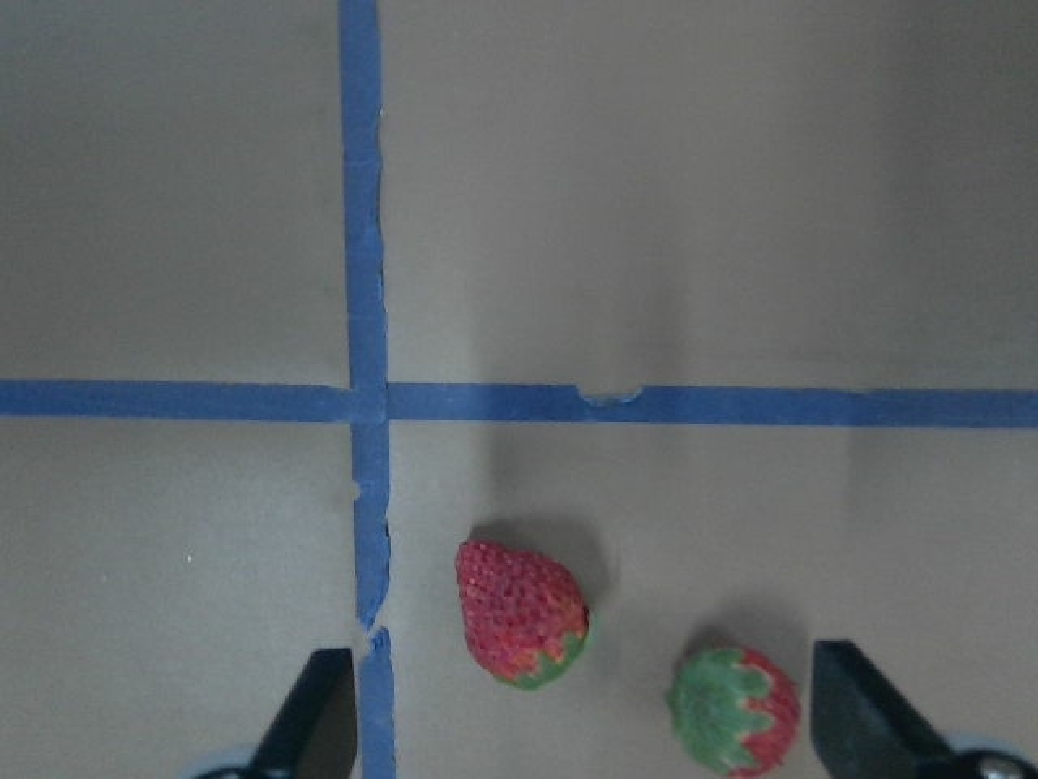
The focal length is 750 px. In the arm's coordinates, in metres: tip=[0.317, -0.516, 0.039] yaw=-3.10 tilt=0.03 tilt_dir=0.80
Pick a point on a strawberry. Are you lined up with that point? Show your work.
Strawberry: pixel (524, 609)
Going straight down, the gripper lands at: (574, 620)
Offset right in the picture: about -0.012 m
Offset up in the picture: about 0.003 m
Picture right, in the arm's axes = (cos(yaw), sin(yaw)) = (cos(-3.10), sin(-3.10)) = (-0.999, -0.042)
Picture up, in the arm's axes = (-sin(yaw), cos(yaw)) = (0.042, -0.999)
Move = offset right * picture right + offset up * picture up = -0.012 * (-0.999, -0.042) + 0.003 * (0.042, -0.999) = (0.012, -0.002) m
New position = tip + move = (0.317, -0.516) + (0.012, -0.002) = (0.329, -0.518) m
Length of the move = sqrt(0.012^2 + (-0.002)^2) = 0.012 m
Lined up (within 0.02 m)? 0.012 < 0.02, so yes
